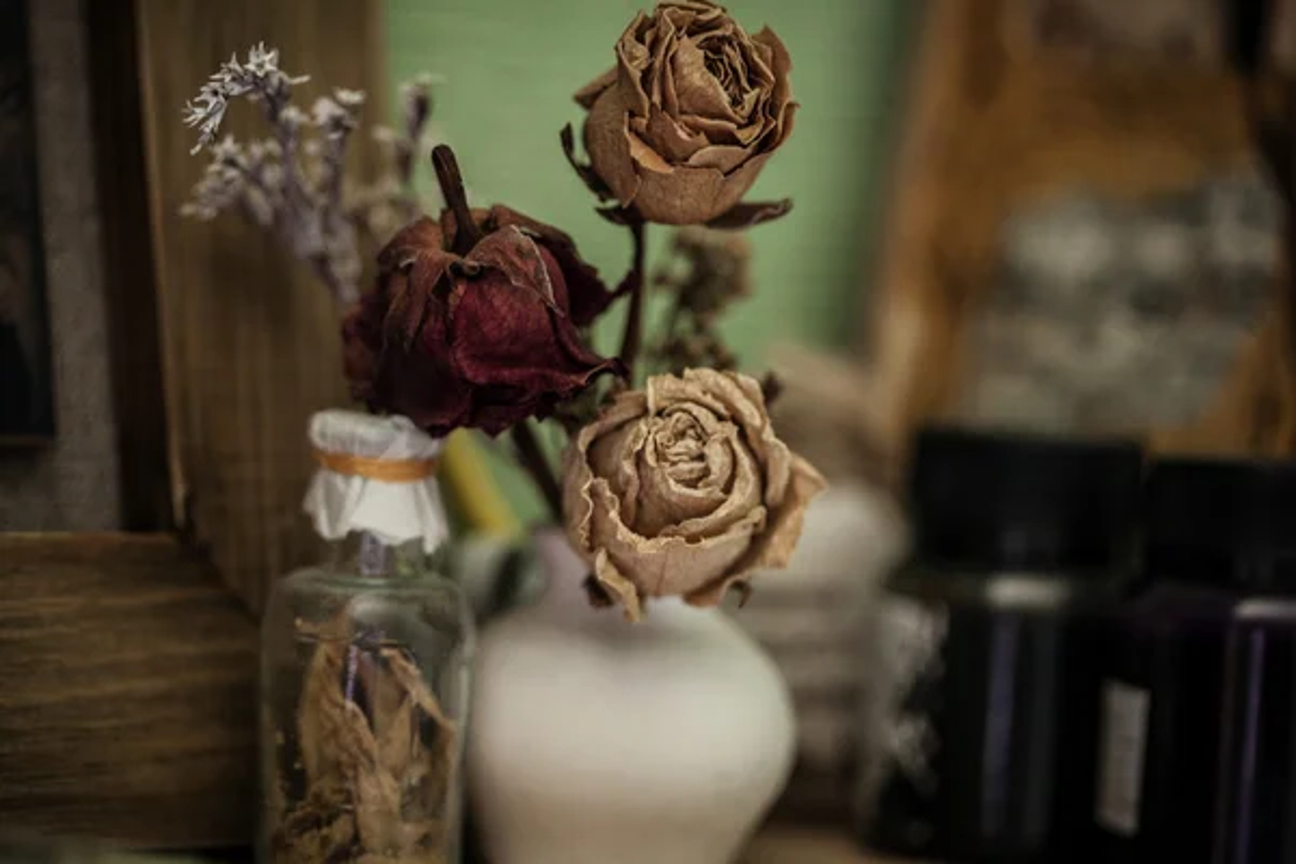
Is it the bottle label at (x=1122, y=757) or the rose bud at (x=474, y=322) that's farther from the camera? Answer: bottle label
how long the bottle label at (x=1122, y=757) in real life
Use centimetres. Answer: 2.8
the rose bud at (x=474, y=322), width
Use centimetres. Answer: 4.2
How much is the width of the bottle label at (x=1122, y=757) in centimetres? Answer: 0.8
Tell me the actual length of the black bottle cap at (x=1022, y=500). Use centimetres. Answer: 4.5
